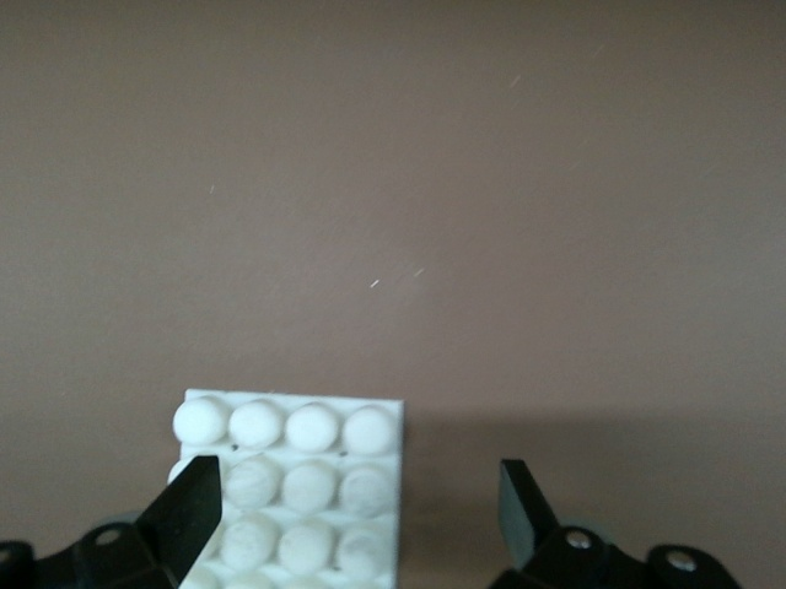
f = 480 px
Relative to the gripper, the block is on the left.
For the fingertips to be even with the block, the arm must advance 8.8 centimetres.
